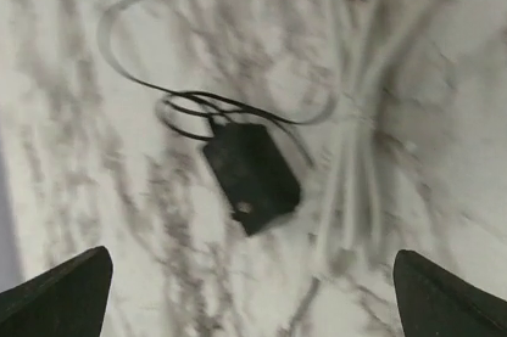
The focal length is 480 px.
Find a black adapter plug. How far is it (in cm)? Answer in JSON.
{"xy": [260, 184], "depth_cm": 30.7}
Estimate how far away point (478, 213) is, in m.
0.271
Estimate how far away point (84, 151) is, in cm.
49.5
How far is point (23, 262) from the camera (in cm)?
61.3
